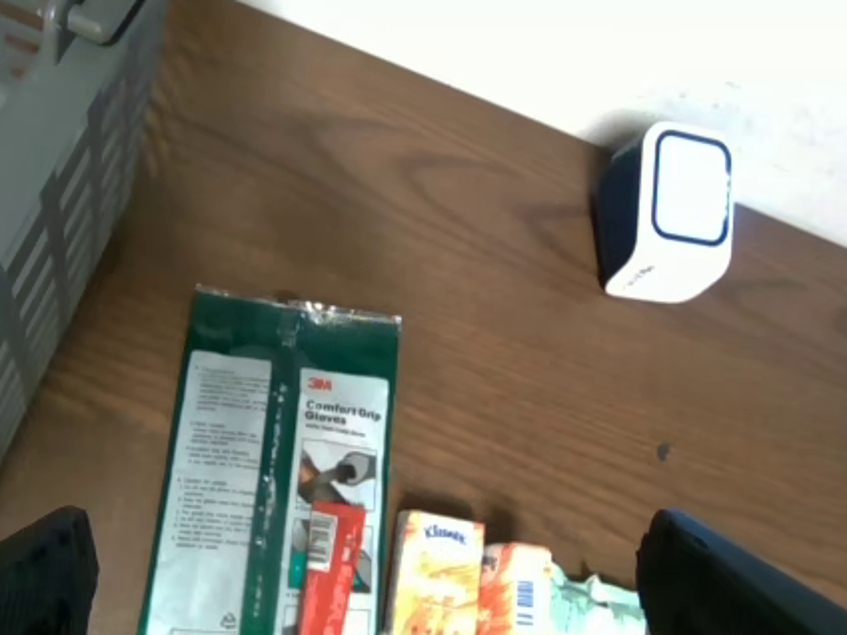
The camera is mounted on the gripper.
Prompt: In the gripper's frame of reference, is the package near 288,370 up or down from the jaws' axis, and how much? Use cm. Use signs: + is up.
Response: -14.6

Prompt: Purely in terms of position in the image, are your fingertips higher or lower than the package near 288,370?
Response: lower

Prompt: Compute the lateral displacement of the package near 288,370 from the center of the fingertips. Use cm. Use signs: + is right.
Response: -4.8

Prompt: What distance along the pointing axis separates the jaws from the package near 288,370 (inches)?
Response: 11.5

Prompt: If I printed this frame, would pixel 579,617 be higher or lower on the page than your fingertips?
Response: lower

